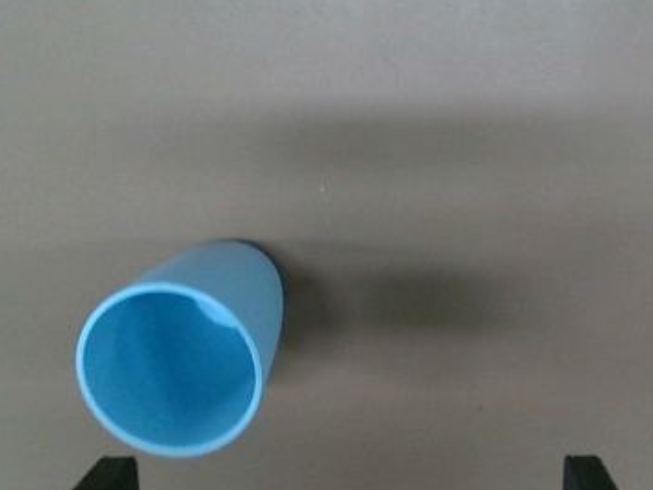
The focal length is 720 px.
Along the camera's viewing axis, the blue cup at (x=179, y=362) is 38.3 centimetres out.
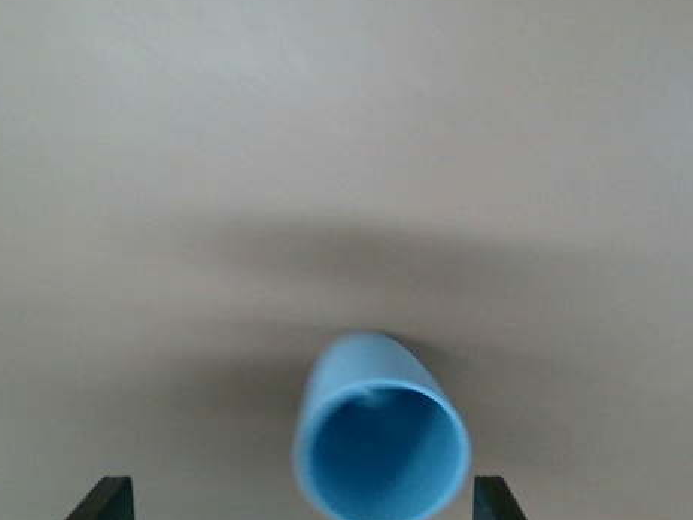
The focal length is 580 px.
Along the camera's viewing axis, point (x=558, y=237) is 33.9 centimetres out.
